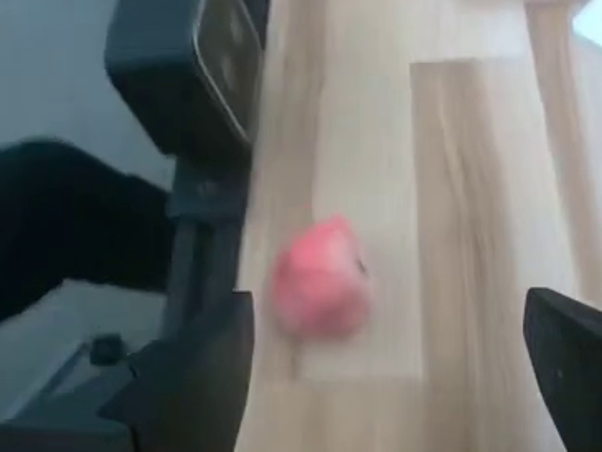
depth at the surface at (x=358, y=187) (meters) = 0.170
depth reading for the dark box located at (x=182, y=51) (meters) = 0.135
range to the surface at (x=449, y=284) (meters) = 0.151
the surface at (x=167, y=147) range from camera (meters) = 0.167
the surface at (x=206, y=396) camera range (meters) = 0.078
